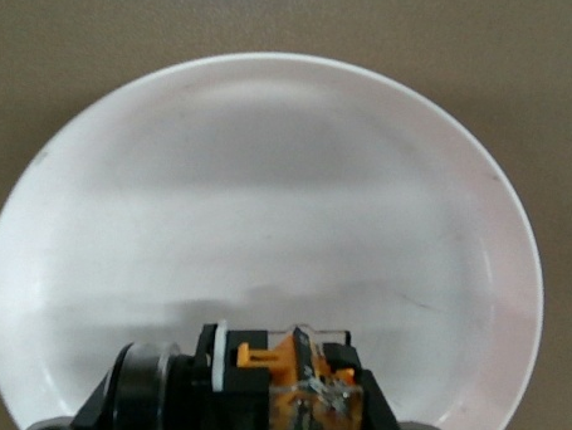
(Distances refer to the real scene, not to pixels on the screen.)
- Give me the direct distance from pixel (478, 225) to pixel (322, 175). Roughly is fine. Don't use digits.
- two inches
- So how far is pixel (571, 309) from pixel (513, 140)? Roughly is fine. Don't use digits.
- three inches
- Tell me the distance from the camera to pixel (513, 140). Roughly is fine. Don't use digits.
- six inches
- Depth estimate for pixel (213, 83), please. Roughly is fine. Don't use digits.
- six inches
- I'd like to know which is nearer the camera: pixel (116, 156) or pixel (571, 309).
- pixel (116, 156)
